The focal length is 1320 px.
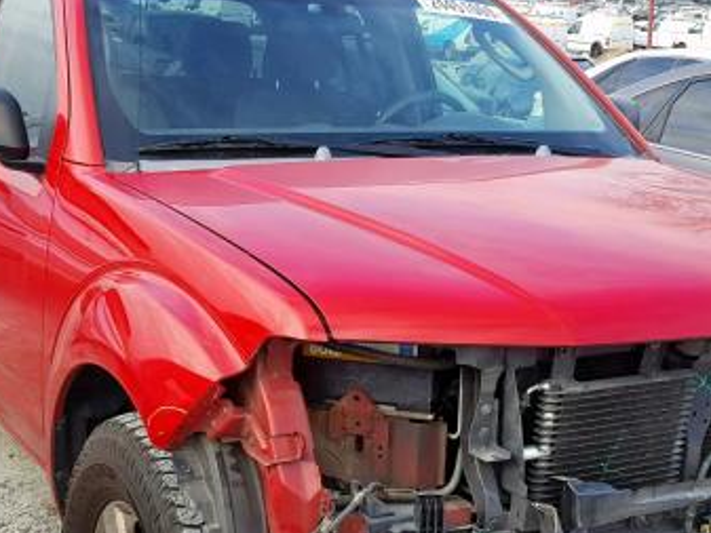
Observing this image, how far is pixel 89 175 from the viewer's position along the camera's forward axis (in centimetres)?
329

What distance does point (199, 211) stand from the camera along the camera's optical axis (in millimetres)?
2923

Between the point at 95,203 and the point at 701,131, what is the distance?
4.02m

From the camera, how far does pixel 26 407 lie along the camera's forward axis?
143 inches

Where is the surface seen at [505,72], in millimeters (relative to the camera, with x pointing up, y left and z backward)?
(615, -475, -4184)

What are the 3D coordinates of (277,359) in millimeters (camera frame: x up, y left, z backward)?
(-177, 148, -2507)

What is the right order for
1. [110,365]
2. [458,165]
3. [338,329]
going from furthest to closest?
[458,165] > [110,365] > [338,329]

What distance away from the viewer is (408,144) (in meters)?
3.69

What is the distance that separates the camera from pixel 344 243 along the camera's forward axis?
2668 millimetres

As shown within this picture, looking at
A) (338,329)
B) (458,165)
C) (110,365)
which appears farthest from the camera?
(458,165)

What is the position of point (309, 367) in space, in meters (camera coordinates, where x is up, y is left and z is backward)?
(-0.20, 0.09, -2.65)

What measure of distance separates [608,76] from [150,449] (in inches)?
318

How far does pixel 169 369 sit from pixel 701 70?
4678mm

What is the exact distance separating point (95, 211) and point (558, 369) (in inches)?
48.5

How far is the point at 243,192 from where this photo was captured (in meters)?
3.10

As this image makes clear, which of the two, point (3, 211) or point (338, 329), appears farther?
point (3, 211)

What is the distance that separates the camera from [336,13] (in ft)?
13.2

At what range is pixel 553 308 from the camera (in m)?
2.43

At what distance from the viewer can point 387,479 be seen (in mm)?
2565

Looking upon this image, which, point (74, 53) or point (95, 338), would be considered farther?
point (74, 53)

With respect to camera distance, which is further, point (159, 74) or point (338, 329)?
point (159, 74)

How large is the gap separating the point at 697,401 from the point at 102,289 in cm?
134

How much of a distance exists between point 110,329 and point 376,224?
636 millimetres
